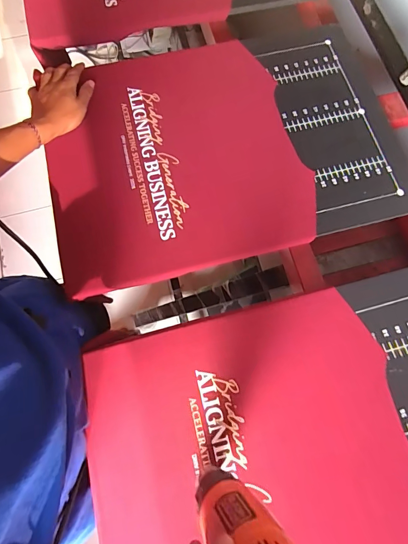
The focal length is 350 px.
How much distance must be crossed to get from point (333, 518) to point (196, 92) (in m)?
0.650

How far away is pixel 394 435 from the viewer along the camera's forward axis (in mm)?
559

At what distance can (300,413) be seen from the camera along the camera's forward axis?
0.556 m

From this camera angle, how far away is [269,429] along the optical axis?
0.546 meters

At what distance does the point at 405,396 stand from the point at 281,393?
16.9cm

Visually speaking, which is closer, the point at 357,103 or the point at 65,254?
the point at 65,254

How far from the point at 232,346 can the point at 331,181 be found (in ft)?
1.028

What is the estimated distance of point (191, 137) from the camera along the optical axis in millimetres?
573

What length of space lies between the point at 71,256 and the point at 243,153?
1.076ft

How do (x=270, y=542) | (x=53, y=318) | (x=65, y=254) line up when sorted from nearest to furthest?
1. (x=270, y=542)
2. (x=53, y=318)
3. (x=65, y=254)

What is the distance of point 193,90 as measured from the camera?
57.9 centimetres

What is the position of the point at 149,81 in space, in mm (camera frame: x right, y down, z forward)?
(-101, -350, 571)

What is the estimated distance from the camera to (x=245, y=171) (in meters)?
0.580

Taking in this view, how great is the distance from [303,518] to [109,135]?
0.603m

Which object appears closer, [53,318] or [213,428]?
[53,318]

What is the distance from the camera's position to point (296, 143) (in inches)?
23.62

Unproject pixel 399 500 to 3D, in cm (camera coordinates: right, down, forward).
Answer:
(24.3, 27.1, 55.2)

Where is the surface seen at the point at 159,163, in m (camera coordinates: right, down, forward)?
(-0.077, -0.189, 0.560)

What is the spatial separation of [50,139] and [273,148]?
372mm

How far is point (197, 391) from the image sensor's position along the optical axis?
0.530 meters

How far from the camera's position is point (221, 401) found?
1.747ft

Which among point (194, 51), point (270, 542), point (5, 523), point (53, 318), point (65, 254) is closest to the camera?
point (5, 523)

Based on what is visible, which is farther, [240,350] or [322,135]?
[322,135]
